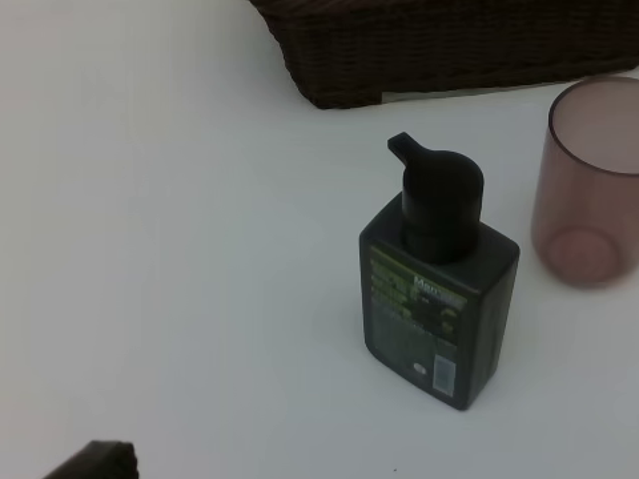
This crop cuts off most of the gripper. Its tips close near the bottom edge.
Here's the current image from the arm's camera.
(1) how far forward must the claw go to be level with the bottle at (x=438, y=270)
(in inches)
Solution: ~7.7 inches
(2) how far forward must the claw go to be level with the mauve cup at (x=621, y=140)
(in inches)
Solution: ~11.8 inches
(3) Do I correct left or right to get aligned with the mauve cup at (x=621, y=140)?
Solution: right
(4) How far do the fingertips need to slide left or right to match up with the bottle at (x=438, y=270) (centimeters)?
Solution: right: 2.2 centimeters
